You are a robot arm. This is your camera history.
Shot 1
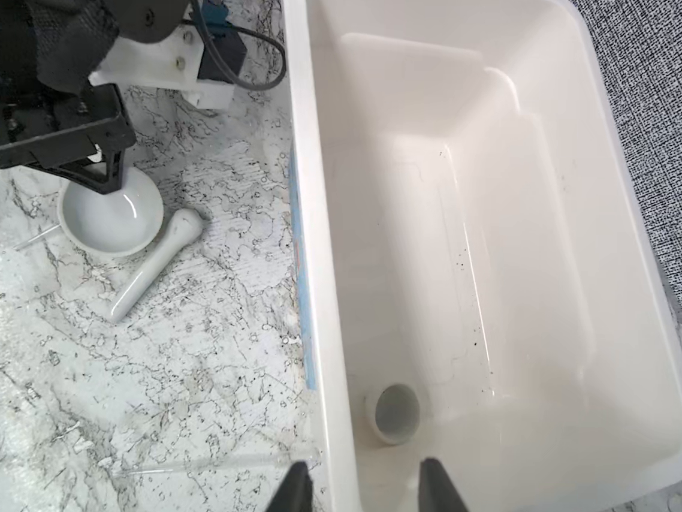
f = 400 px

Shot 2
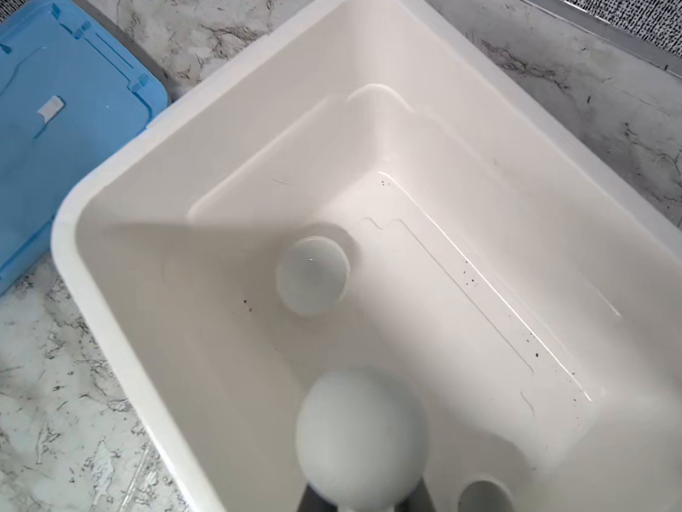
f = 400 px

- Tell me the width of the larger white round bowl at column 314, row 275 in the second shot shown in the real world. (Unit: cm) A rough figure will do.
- In reality, the larger white round bowl at column 314, row 275 in the second shot shown is 7 cm wide.
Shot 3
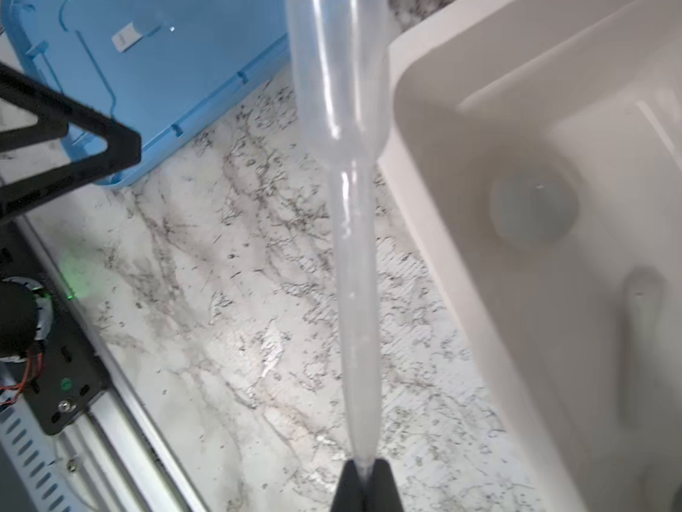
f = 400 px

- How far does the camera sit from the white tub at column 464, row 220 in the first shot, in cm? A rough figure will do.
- The white tub at column 464, row 220 in the first shot appears at a camera distance of 44 cm.
